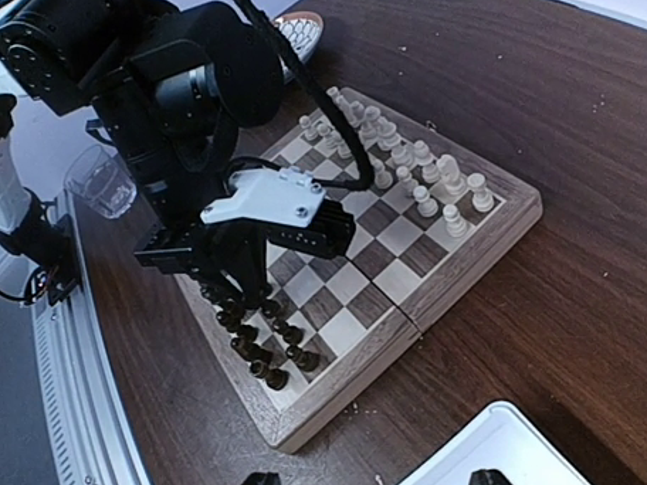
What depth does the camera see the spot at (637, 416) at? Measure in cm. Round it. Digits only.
25
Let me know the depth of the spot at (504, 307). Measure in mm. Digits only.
339
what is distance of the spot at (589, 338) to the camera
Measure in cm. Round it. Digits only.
29
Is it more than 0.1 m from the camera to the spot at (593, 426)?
yep
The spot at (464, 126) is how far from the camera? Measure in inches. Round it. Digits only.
18
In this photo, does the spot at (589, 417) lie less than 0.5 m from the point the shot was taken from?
yep
